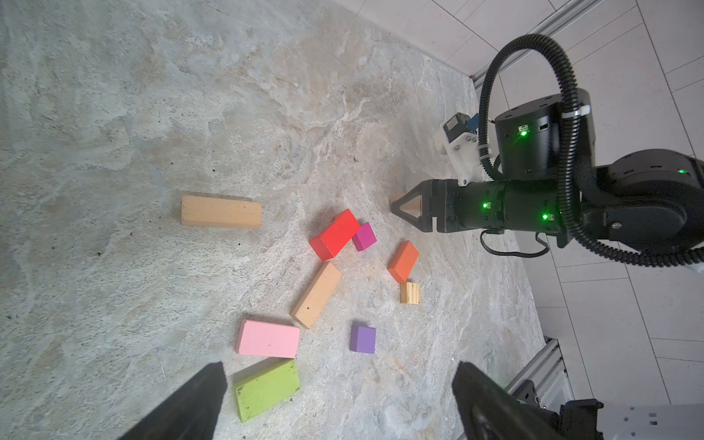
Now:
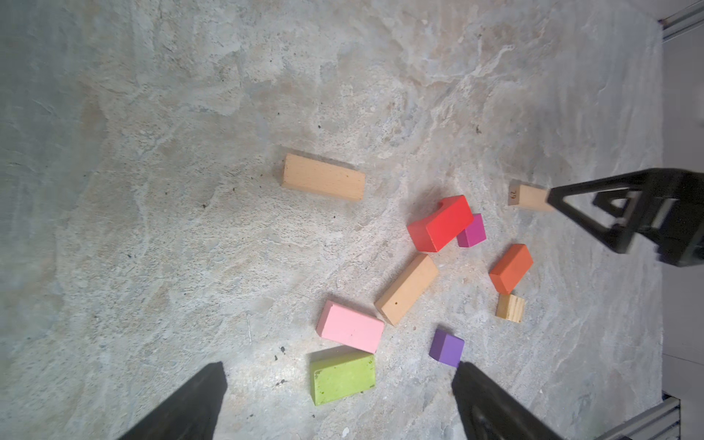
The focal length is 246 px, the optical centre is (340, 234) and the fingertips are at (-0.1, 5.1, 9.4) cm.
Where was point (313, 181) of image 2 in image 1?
[212, 215]
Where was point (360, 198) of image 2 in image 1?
[260, 224]
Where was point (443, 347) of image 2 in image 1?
[357, 338]
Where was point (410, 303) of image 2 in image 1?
[321, 306]
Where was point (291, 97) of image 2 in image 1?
[183, 149]
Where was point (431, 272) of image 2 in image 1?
[334, 276]
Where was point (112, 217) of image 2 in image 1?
out of view
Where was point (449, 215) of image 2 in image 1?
[339, 226]
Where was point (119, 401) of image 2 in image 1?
out of view
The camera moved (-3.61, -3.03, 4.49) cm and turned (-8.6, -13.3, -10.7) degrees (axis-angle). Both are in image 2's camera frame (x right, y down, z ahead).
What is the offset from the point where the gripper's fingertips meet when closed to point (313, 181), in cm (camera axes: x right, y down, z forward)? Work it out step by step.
Same point in image 1: (212, 215)
Lens distortion: small
With the camera's turn undone = (212, 215) rotated by (8.6, 13.3, 10.7) degrees = (284, 163)
Parallax in x = 284 - 313 = -29 px
Pixels from centre = 284 - 340 = -56 px
Depth = (focal length * move right - pixels from centre * move ahead) / parallax = (246 * (-3.61) - (-56) * 4.49) / (-29) = (-888.06 - (-251.44)) / (-29) = -636.62 / (-29) = 22.0 cm
Right of the camera: about -2.4 cm
Down from the camera: about -4.4 cm
Offset = (right, down, depth) - fingertips = (-2.4, -4.4, 22.0) - (-0.1, 5.1, 9.4) = (-2.3, -9.5, 12.6) cm
Between the fingers? no
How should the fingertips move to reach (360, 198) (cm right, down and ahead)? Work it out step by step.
Same point in image 1: (260, 224)
Lens distortion: small
With the camera's turn undone = (260, 224) rotated by (8.6, 13.3, 10.7) degrees = (325, 179)
Parallax in x = 325 - 360 = -35 px
Pixels from centre = 325 - 340 = -15 px
Depth = (focal length * move right - pixels from centre * move ahead) / parallax = (246 * (-3.61) - (-15) * 4.49) / (-35) = (-888.06 - (-67.35)) / (-35) = -820.71 / (-35) = 23.4 cm
Right of the camera: about 1.9 cm
Down from the camera: about -3.2 cm
Offset = (right, down, depth) - fingertips = (1.9, -3.2, 23.4) - (-0.1, 5.1, 9.4) = (2.0, -8.3, 14.0) cm
Between the fingers? no
